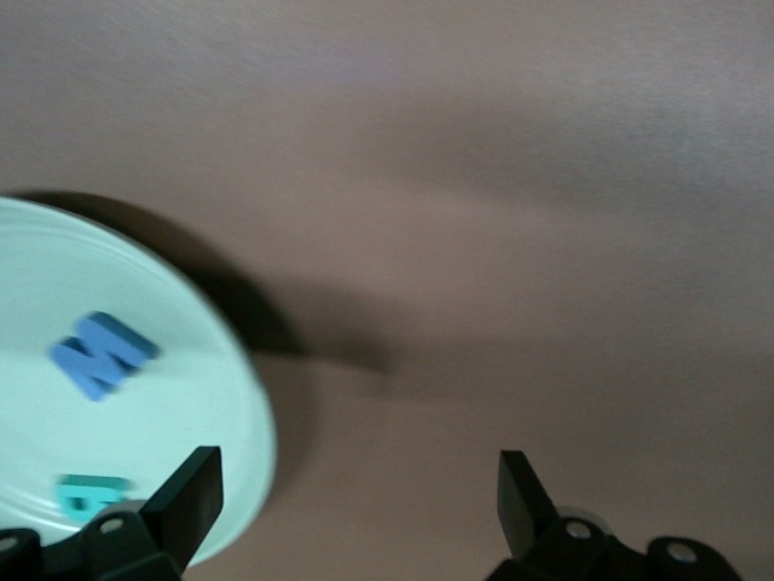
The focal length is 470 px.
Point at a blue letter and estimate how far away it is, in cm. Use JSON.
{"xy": [103, 351], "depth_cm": 20.6}
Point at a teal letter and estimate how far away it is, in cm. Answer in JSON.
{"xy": [90, 492], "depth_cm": 23.9}
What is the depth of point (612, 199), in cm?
18.8
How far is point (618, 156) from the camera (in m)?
0.181
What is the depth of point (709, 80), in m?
0.170
